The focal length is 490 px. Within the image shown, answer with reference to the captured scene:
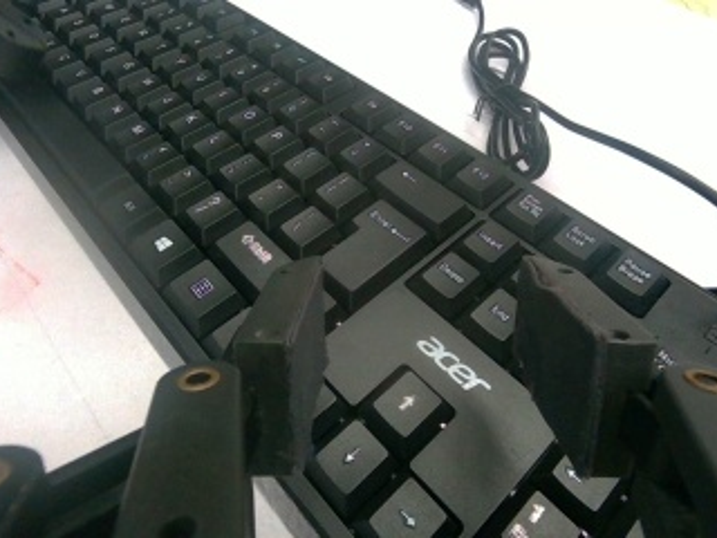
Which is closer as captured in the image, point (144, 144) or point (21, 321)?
point (21, 321)

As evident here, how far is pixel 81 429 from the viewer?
14.1 cm

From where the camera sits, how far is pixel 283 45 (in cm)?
23.0

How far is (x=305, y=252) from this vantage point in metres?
0.155

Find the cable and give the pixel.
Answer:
(514, 101)

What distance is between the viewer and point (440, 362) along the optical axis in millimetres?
133

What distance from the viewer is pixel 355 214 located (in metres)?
0.167

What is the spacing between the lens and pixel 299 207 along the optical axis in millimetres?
169

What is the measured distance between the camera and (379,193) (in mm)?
172

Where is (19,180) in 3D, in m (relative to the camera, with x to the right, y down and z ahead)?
(-0.142, -0.037, 0.209)

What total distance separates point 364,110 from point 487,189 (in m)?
0.063

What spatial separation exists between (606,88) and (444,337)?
18.9cm

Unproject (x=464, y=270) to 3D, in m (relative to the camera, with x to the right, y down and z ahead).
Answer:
(0.032, 0.000, 0.146)

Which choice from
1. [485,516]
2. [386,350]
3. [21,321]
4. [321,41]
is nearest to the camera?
[485,516]

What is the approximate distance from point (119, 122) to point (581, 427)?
0.657 feet

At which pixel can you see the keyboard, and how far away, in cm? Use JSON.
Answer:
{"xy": [240, 144], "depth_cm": 19.3}

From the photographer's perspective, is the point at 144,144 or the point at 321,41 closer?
the point at 144,144

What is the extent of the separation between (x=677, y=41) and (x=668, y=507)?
0.313 metres

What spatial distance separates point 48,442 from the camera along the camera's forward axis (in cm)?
13.9
